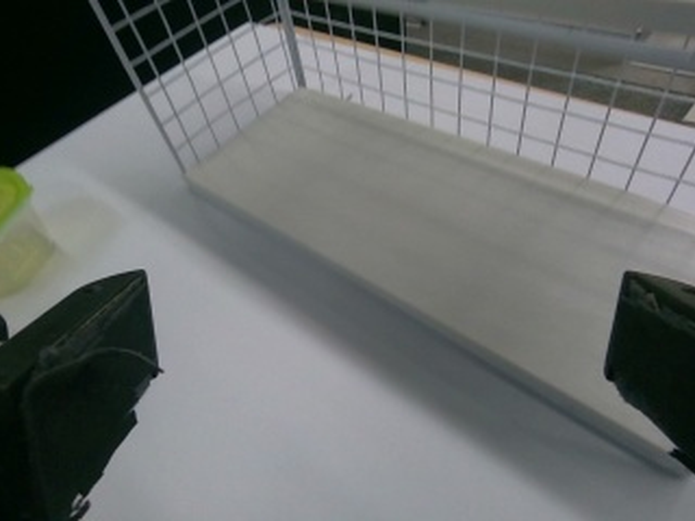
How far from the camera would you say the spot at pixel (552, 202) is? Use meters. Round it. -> Along the camera's viewing axis, the spot at pixel (552, 202) is 0.32 m out.
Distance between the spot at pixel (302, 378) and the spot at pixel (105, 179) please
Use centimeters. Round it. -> Between the spot at pixel (302, 378) and the spot at pixel (105, 179), the distance is 30 cm.
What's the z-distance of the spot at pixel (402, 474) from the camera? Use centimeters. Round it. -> Along the camera's viewing axis, the spot at pixel (402, 474) is 24 cm out.
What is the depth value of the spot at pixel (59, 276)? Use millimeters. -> From the viewpoint of this photo, the spot at pixel (59, 276) is 372 mm away.
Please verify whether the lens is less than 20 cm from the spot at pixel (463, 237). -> no
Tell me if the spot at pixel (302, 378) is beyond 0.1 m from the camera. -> yes
